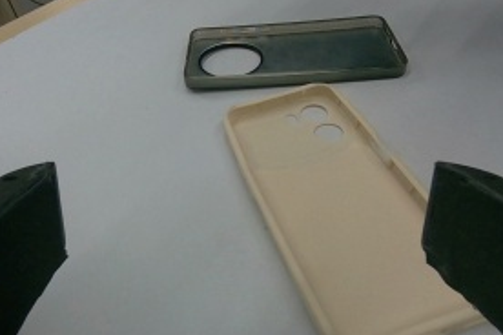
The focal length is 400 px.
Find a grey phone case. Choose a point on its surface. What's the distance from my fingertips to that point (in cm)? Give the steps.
Where the fingertips would meet: pixel (244, 176), depth ≈ 11.4 cm
Grey phone case: pixel (299, 53), depth ≈ 32.2 cm
Ahead = object depth - fingertip depth = 32.2 - 11.4 = 20.8 cm
Right of the fingertips ≈ 6.3 cm
Down from the fingertips ≈ -8.6 cm
Total distance = sqrt(ahead^2 + right^2 + down^2) = sqrt(20.8^2 + 6.3^2 + (-8.6)^2) = 23.4 cm
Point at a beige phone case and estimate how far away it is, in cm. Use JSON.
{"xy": [343, 241], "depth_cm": 19.6}
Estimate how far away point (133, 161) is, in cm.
25.8
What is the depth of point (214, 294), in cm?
18.6
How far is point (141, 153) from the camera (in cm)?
26.3
